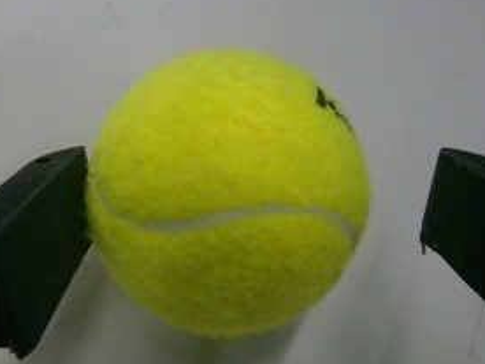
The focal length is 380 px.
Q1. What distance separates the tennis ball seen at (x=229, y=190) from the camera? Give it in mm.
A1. approximately 64 millimetres

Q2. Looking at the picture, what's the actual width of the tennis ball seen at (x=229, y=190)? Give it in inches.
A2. approximately 2.2 inches

